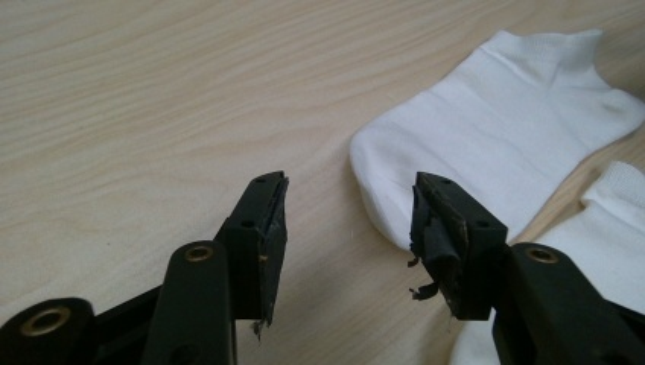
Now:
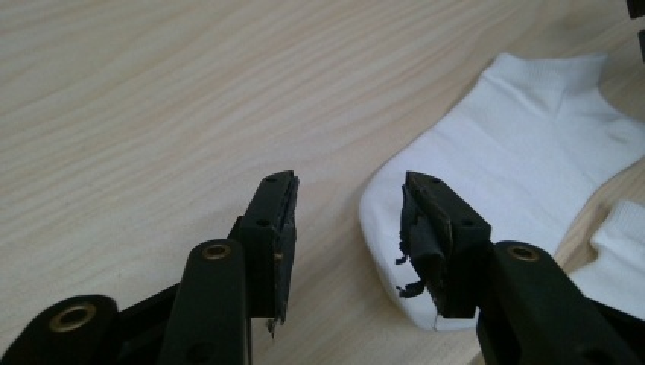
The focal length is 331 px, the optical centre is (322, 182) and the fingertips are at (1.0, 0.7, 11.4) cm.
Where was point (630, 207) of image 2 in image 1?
[621, 167]
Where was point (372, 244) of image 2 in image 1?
[363, 181]
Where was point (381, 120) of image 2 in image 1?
[379, 80]
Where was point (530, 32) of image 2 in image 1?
[528, 19]
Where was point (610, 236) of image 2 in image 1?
[601, 195]
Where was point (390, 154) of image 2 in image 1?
[386, 107]
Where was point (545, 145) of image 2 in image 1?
[538, 111]
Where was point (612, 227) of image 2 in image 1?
[603, 186]
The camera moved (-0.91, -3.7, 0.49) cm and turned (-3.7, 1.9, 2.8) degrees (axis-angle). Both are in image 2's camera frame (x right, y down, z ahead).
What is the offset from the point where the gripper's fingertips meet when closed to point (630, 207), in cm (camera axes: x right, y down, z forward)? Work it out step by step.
Same point in image 1: (621, 167)
Lens distortion: small
Without the rotation = (621, 167) rotated by (3.7, -1.9, -2.8) degrees = (602, 132)
Shift in y = 132 - 207 = -75 px
Pixels from centre = 132 - 182 = -50 px
Depth = (focal length * move down - pixels from centre * move ahead) / shift = (331 * (-3.7) - (-50) * 0.49) / (-75) = (-1224.7 - (-24.5)) / (-75) = -1200.2 / (-75) = 16.0 cm
Right of the camera = (x - centre x) * depth / focal length = (630 - 322) * 16.0 / 331 = 14.9 cm
Down from the camera = (y - centre y) * depth / focal length = (207 - 182) * 16.0 / 331 = 1.2 cm
From the fingertips = (right, down, depth) - fingertips = (14.9, 1.2, 16.0) - (1.0, 0.7, 11.4) = (13.9, 0.5, 4.6) cm
Would the fingertips close on that exact spot? no
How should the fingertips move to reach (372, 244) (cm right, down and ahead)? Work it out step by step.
Same point in image 1: (363, 181)
Lens distortion: small
Without the rotation = (363, 181) rotated by (3.7, -1.9, -2.8) degrees = (351, 158)
Shift in y = 158 - 244 = -86 px
Pixels from centre = 158 - 182 = -24 px
Depth = (focal length * move down - pixels from centre * move ahead) / shift = (331 * (-3.7) - (-24) * 0.49) / (-86) = (-1224.7 - (-11.76)) / (-86) = -1212.94 / (-86) = 14.1 cm
Right of the camera = (x - centre x) * depth / focal length = (372 - 322) * 14.1 / 331 = 2.1 cm
Down from the camera = (y - centre y) * depth / focal length = (244 - 182) * 14.1 / 331 = 2.6 cm
From the fingertips = (right, down, depth) - fingertips = (2.1, 2.6, 14.1) - (1.0, 0.7, 11.4) = (1.1, 1.9, 2.7) cm
Would the fingertips close on that exact spot? no
